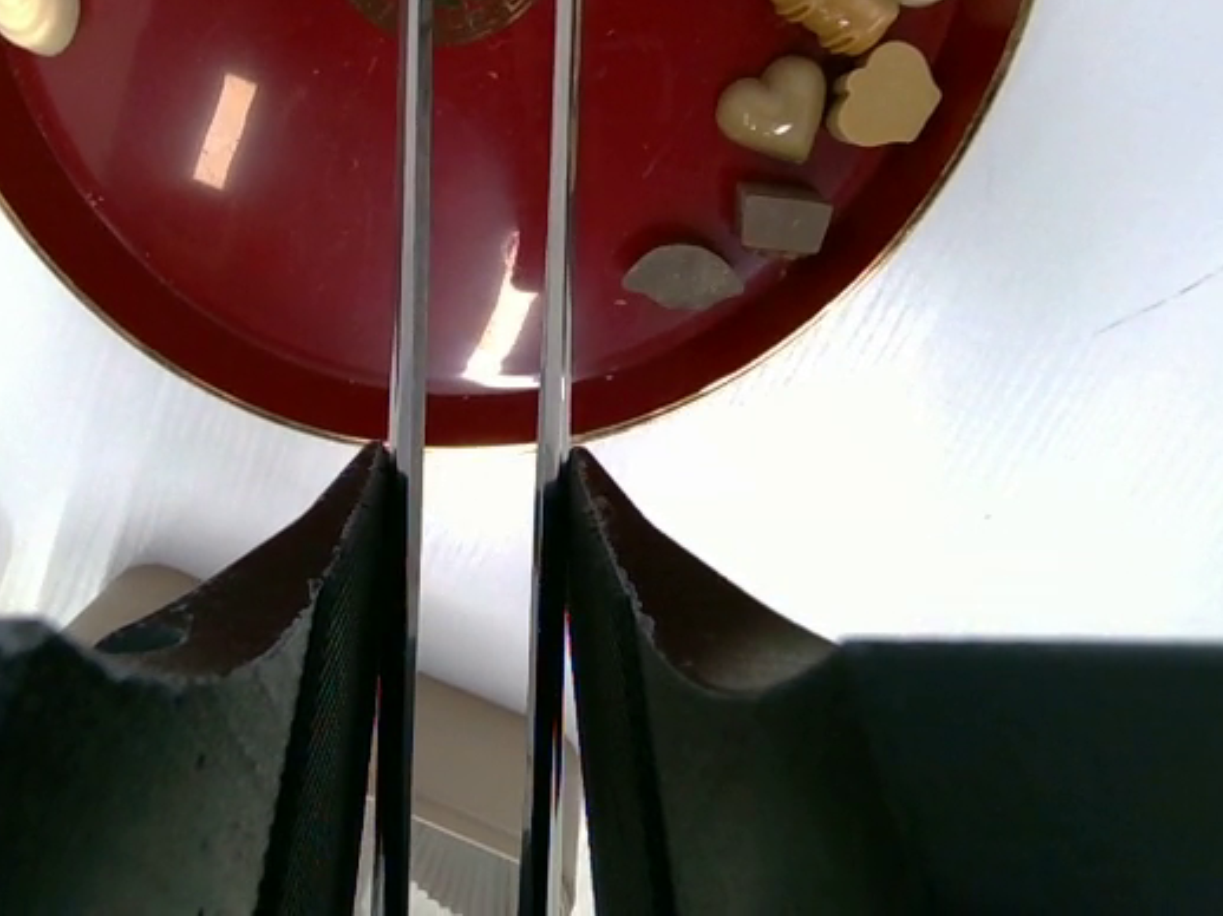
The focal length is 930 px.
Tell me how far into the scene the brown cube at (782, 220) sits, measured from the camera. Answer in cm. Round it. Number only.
24

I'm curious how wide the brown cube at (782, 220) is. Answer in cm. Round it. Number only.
2

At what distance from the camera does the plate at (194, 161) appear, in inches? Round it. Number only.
11

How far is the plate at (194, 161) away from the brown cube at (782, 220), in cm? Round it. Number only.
17

